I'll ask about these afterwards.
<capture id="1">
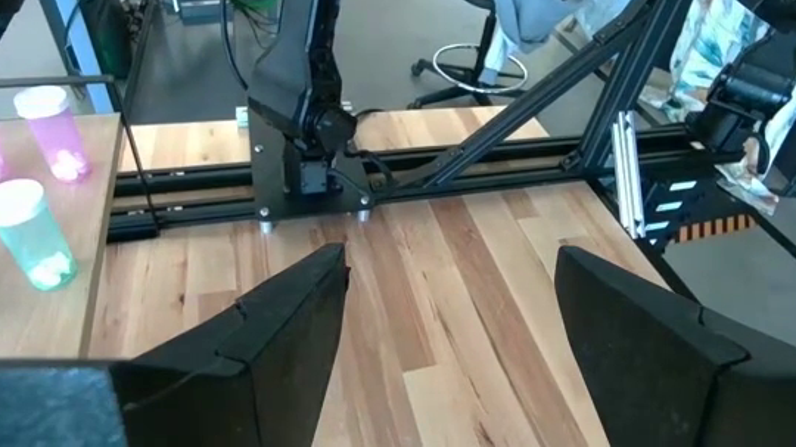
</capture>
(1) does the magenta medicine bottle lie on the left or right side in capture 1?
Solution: left
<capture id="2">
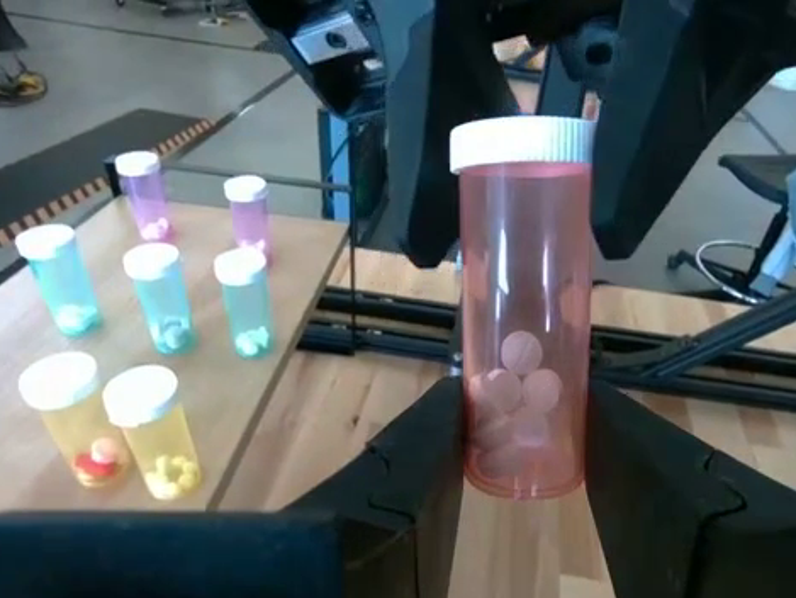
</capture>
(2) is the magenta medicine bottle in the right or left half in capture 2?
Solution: right
